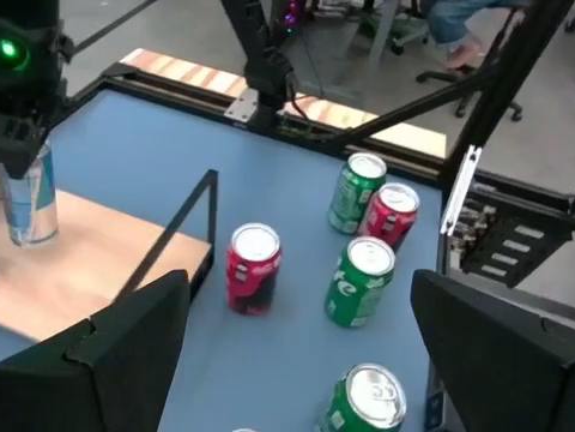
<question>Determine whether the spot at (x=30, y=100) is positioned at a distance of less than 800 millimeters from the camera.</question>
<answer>Yes.</answer>
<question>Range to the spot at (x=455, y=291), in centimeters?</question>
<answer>9.0 centimeters.</answer>
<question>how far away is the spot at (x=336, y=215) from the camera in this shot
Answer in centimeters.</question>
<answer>61.6 centimeters.</answer>
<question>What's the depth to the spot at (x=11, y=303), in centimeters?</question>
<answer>43.5 centimeters.</answer>
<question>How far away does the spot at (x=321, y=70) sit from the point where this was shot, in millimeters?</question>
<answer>2656 millimeters.</answer>
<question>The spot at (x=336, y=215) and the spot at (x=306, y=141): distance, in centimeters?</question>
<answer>21.4 centimeters.</answer>
